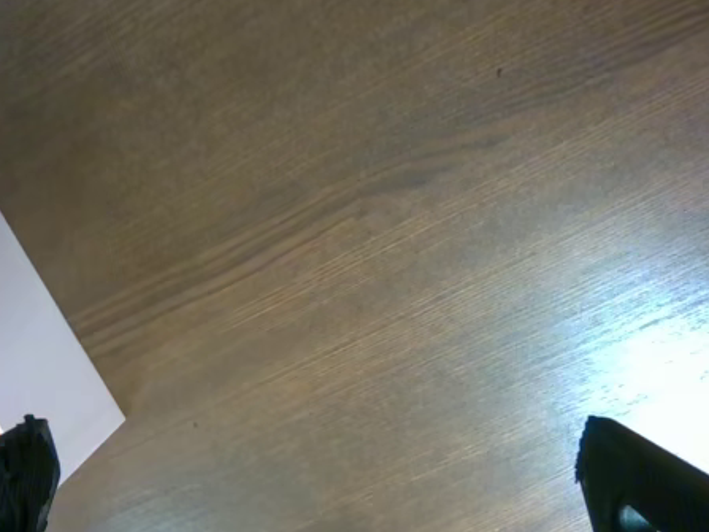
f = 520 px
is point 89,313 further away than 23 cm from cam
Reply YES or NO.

YES

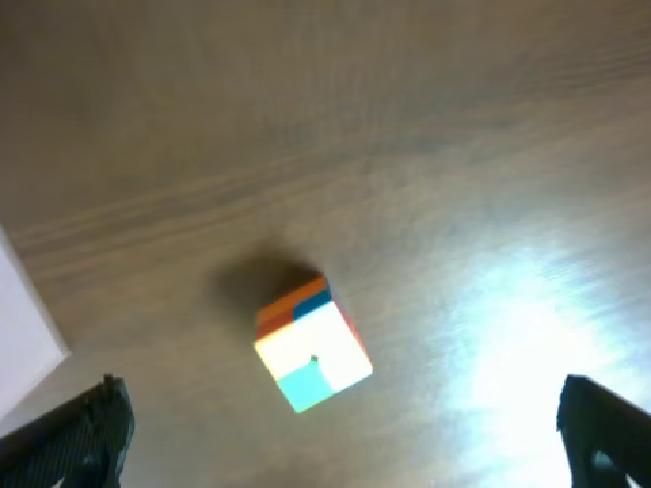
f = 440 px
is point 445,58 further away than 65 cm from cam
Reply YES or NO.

NO

